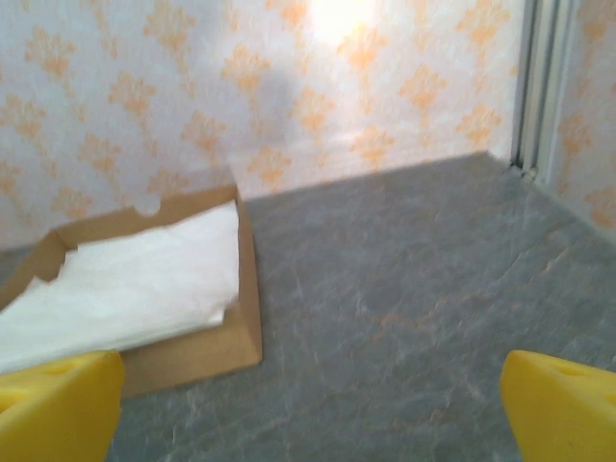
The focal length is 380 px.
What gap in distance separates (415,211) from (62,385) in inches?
15.11

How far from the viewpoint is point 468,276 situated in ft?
1.037

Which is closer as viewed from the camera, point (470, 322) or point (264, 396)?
point (264, 396)

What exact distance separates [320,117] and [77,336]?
0.359 m

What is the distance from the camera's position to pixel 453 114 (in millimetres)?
491

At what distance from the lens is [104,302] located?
31.6 centimetres

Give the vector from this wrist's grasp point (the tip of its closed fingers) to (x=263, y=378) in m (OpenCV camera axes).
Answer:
(-0.035, 0.072, 0.174)

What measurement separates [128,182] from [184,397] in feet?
1.143

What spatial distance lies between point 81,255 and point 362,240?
1.009ft

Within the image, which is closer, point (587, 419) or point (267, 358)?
point (587, 419)

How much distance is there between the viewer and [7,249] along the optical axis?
20.82 inches

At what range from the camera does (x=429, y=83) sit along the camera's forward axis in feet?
1.541

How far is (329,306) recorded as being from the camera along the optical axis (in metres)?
0.316

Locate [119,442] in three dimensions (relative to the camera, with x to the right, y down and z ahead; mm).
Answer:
(-126, 141, 245)

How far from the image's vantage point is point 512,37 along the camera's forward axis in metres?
0.445

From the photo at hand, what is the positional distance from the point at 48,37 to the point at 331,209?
377mm

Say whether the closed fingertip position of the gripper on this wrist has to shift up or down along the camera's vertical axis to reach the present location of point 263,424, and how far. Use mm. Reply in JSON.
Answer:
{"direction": "down", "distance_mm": 90}

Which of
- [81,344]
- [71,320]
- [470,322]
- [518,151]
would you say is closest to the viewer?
[81,344]

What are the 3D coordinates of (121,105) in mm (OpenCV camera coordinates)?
(-237, -152, 464)

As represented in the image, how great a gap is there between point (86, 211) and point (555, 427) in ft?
1.943

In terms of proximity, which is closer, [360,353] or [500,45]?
[360,353]

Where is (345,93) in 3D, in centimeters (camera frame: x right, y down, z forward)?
(4.2, -16.8, 47.2)

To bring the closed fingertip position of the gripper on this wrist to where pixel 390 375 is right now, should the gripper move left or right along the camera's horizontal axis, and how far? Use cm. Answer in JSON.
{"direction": "right", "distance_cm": 5.2}

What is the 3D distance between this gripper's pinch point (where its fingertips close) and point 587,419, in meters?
0.056

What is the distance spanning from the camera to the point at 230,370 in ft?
0.904

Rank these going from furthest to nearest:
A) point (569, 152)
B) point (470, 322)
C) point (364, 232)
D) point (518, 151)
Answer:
point (518, 151) → point (569, 152) → point (364, 232) → point (470, 322)

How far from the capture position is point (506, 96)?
0.482 metres
